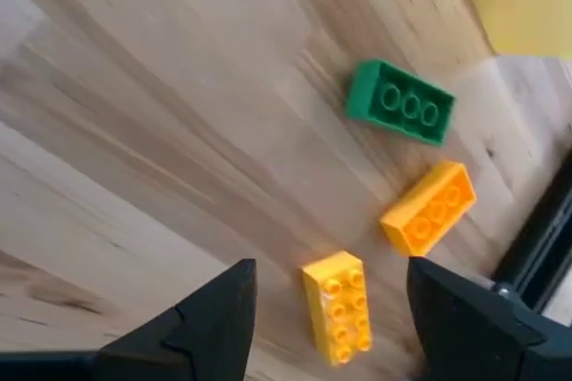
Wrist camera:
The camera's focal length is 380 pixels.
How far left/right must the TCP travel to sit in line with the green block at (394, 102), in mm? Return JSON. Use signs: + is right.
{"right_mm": 41}
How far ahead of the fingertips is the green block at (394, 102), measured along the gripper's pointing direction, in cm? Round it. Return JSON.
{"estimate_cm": 12}
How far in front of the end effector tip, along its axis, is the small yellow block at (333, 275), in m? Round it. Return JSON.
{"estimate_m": 0.09}
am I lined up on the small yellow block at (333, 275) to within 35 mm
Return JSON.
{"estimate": false}
